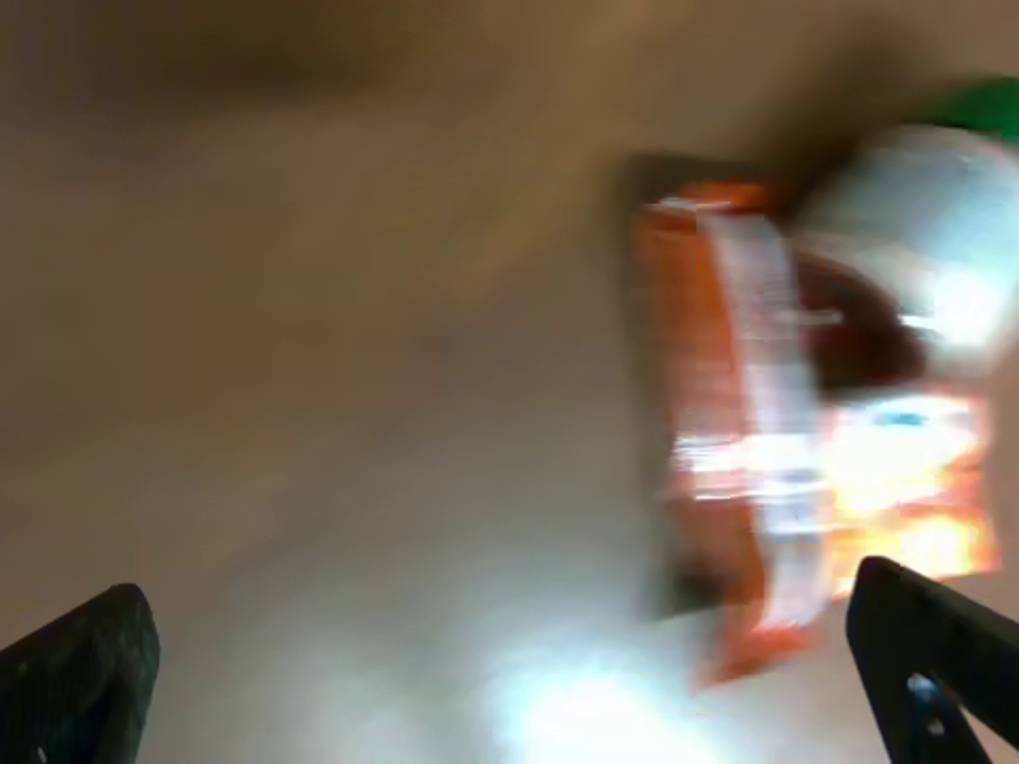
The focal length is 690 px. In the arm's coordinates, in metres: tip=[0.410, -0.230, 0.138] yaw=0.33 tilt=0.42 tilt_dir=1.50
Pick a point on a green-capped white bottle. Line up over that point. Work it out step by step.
Green-capped white bottle: pixel (971, 192)
Spot straight below the gripper: (414, 460)
Gap right in the picture ≈ 0.157 m
Gap up in the picture ≈ 0.086 m
Picture right, in the arm's axes = (cos(yaw), sin(yaw)) = (cos(0.33), sin(0.33)) = (0.946, 0.324)
Picture up, in the arm's axes = (-sin(yaw), cos(yaw)) = (-0.324, 0.946)
Move = gap right · picture right + gap up · picture up = 0.157 · (0.946, 0.324) + 0.086 · (-0.324, 0.946) = (0.121, 0.132) m
New position = tip + move = (0.410, -0.230) + (0.121, 0.132) = (0.531, -0.098) m
Length of the move = √(0.121² + 0.132²) = 0.179 m
Lined up before the move (within 0.02 m)? 0.179 ≥ 0.02, so no
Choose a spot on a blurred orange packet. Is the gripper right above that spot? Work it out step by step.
Blurred orange packet: pixel (771, 489)
Spot straight below the gripper: (414, 460)
Gap right in the picture ≈ 0.115 m
Gap up in the picture ≈ -0.007 m
Picture right, in the arm's axes = (cos(yaw), sin(yaw)) = (cos(0.33), sin(0.33)) = (0.946, 0.324)
Picture up, in the arm's axes = (-sin(yaw), cos(yaw)) = (-0.324, 0.946)
Move = gap right · picture right + gap up · picture up = 0.115 · (0.946, 0.324) + (-0.007) · (-0.324, 0.946) = (0.111, 0.031) m
New position = tip + move = (0.410, -0.230) + (0.111, 0.031) = (0.521, -0.199) m
Length of the move = √(0.111² + 0.031²) = 0.115 m
Lined up (within 0.02 m)? 0.115 ≥ 0.02, so no
